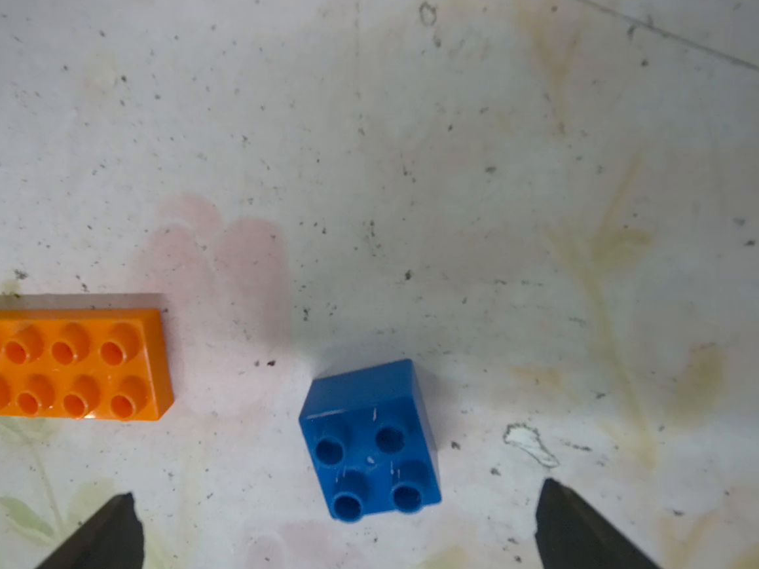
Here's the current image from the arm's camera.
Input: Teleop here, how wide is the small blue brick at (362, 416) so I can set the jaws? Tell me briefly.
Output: About 31 mm across.
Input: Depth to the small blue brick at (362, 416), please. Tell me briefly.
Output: I'd estimate 113 mm.
